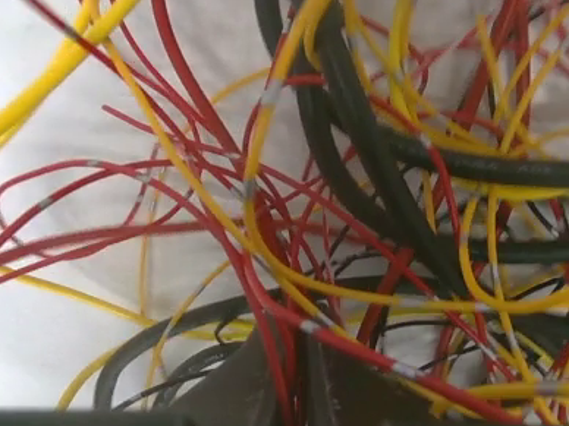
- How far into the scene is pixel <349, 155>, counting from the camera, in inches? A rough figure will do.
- Somewhere near 6 inches.
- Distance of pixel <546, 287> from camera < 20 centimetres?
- Yep
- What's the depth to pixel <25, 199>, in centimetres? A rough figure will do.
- Maybe 19 centimetres.
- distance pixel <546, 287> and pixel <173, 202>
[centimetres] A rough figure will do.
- Roughly 11 centimetres in a straight line.
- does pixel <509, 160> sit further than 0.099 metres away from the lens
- Yep
